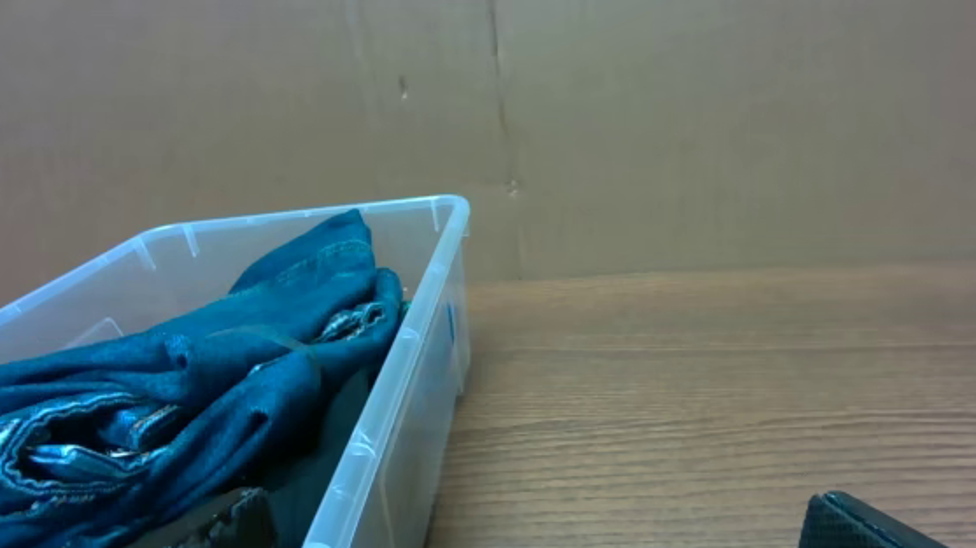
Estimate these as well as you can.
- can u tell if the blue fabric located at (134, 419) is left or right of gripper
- left
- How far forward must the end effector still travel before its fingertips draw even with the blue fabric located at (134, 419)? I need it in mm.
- about 112 mm
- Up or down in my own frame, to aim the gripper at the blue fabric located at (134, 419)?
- down
